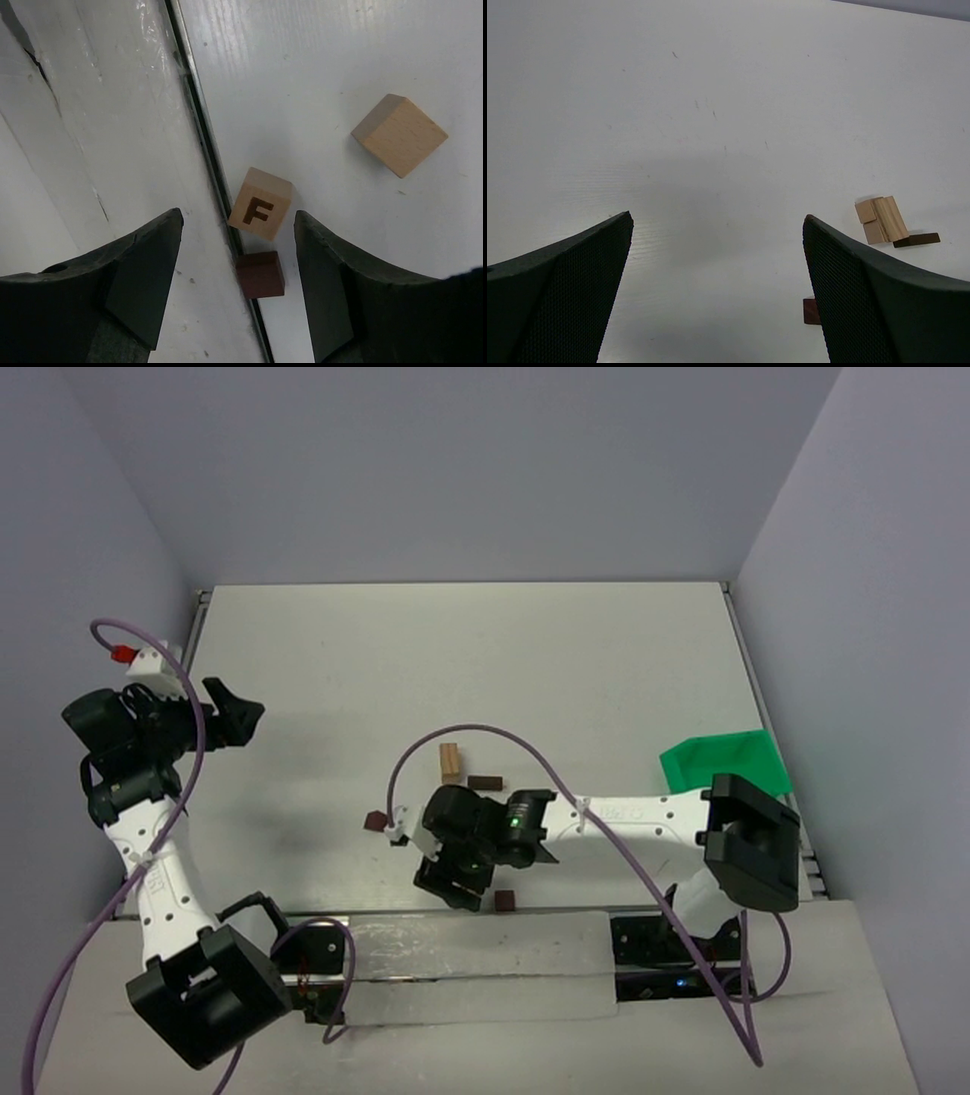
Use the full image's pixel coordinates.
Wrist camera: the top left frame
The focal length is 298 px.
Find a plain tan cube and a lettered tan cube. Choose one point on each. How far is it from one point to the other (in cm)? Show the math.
Plain tan cube: pixel (399, 135), depth ≈ 14.5 cm
Lettered tan cube: pixel (260, 204), depth ≈ 17.4 cm
Gap in the image plane ≈ 7.6 cm
Depth gap = 17.4 − 14.5 = 2.9 cm
Distance = √(gap in the image plane² + depth gap²) = √(7.6² + 2.9²) = 8.1 cm
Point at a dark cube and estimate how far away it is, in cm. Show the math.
Pixel: (260, 275)
Opposite edges: (237, 278), (282, 272)
Apparent size = √((282 − 237)² + (278 − 272)²) = 45 px
Actual size ≈ 3.2 cm
Distance = focal length × actual size / apparent size = 298 × 3.2 / 45 = 21.2 cm
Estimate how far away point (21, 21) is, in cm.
18.2
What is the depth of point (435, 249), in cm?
19.4
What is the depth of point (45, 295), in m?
0.052
